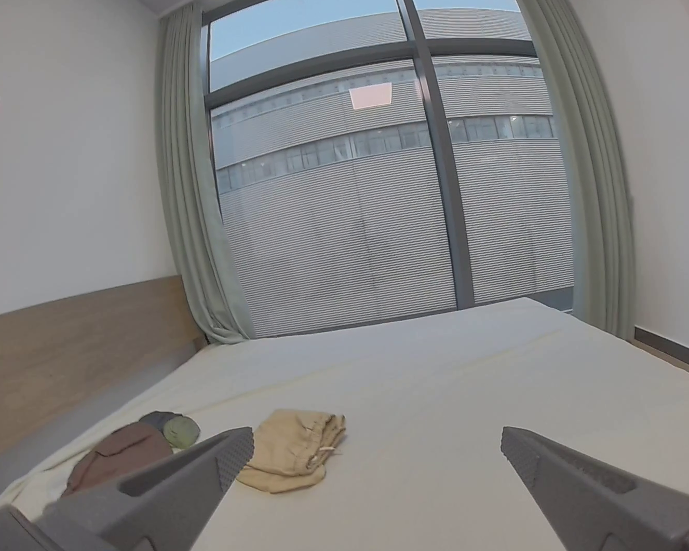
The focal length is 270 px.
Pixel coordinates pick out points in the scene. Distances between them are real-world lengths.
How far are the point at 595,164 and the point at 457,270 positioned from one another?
3.372 ft

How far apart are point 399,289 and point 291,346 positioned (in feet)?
2.304

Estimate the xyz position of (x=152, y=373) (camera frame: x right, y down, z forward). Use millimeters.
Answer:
(-956, 458, 1130)

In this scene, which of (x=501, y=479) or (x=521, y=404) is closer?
(x=501, y=479)

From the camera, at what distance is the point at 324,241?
5.262ft

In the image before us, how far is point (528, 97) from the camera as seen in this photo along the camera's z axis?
127.0 cm

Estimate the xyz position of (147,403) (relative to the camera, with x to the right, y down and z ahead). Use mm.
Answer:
(-791, 479, 869)

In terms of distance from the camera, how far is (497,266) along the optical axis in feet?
4.541

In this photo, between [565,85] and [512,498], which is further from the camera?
[565,85]

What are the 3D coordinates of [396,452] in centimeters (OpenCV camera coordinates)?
(10.0, 36.2, 47.6)

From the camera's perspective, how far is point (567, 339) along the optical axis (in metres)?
0.732

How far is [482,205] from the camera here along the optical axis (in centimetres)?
138.1

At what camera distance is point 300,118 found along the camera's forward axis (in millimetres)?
1547

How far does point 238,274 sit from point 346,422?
52.06 inches

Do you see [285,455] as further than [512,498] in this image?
Yes

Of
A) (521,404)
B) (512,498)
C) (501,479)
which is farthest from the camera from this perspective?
(521,404)

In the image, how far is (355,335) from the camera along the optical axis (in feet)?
4.288

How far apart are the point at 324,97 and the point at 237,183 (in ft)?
2.488

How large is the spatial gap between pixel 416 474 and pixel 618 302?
1631 mm

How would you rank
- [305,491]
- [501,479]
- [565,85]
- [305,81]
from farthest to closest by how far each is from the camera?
[305,81], [565,85], [305,491], [501,479]

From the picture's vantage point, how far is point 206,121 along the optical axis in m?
1.507

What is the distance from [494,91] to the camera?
4.287ft

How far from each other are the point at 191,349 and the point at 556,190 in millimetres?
2369
